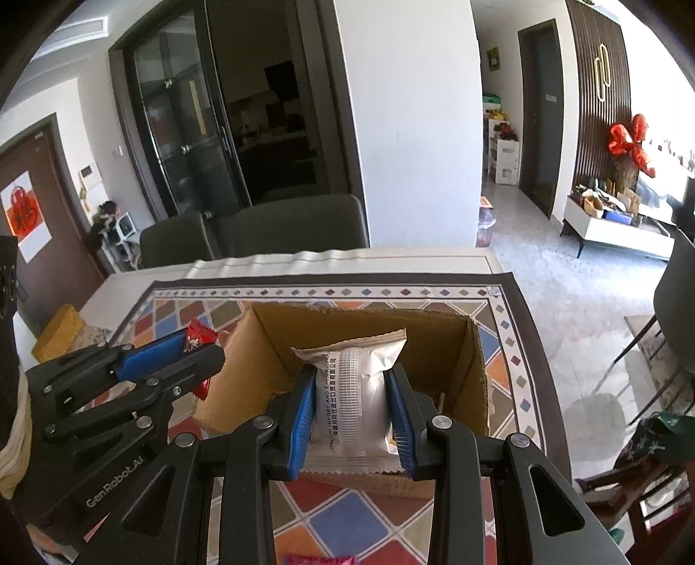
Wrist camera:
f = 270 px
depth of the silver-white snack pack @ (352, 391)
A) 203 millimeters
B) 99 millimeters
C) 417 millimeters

B) 99 millimeters

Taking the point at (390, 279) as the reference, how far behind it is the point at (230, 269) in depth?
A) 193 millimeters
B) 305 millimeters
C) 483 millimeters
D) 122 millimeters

D) 122 millimeters

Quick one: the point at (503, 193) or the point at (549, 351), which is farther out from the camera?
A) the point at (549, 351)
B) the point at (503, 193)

B) the point at (503, 193)

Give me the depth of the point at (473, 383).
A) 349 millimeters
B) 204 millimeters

B) 204 millimeters

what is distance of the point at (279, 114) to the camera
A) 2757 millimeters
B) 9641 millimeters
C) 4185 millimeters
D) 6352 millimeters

A) 2757 millimeters

